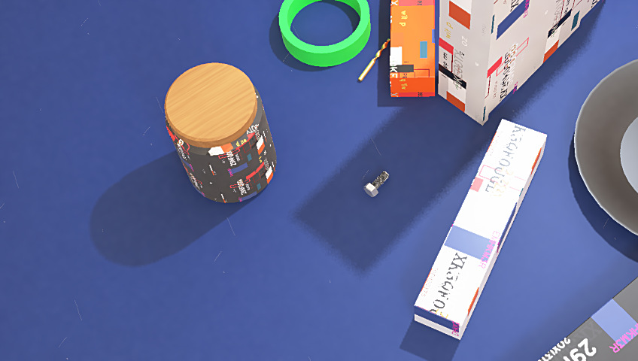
What distance is point [152, 107] from the camera at (cm)? Round it. 103 cm
So is the jar at [220, 132] further from the camera than 170 cm, would you say? Reply YES or NO. NO
Let me know the depth of the box at [479, 229]. Measure in cm. Round it. 89 cm
Point [473, 35]: less than 140 cm from camera? Reply YES or NO. YES
Estimate how far from the lens point [101, 189] is. Measure in cm. Round it. 99 cm
